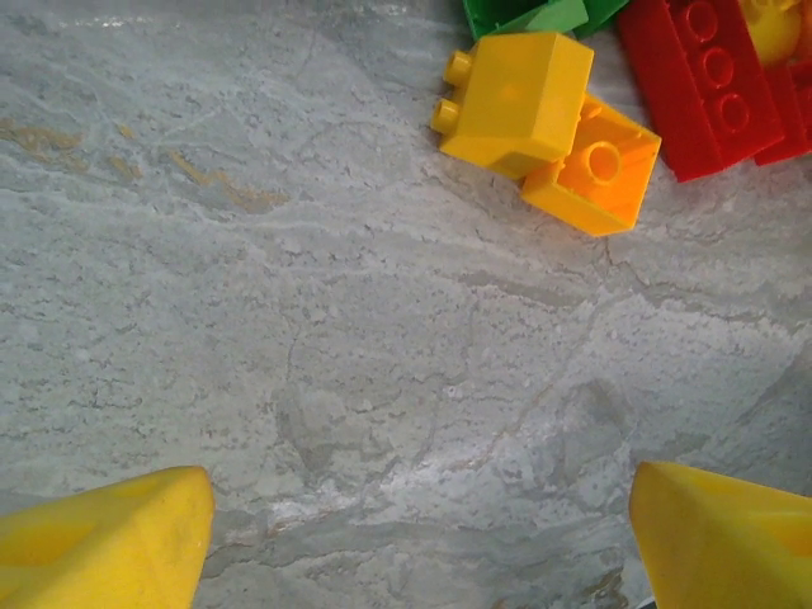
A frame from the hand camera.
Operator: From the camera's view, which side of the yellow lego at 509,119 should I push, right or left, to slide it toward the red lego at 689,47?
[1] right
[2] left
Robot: [2] left
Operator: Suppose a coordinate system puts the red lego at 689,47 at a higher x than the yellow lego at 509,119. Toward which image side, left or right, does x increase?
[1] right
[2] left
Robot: [1] right
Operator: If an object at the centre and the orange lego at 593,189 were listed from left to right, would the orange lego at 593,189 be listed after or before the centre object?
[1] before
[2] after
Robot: [2] after
